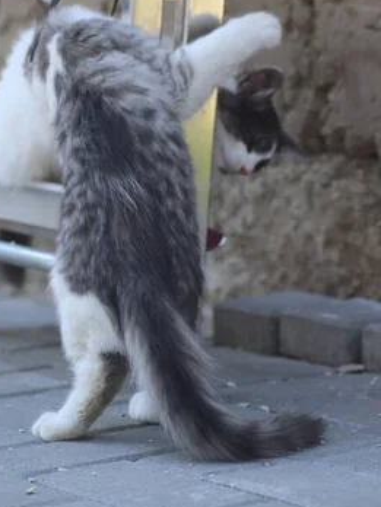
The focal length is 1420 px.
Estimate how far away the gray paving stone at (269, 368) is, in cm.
358.6
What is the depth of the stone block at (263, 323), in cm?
379.1
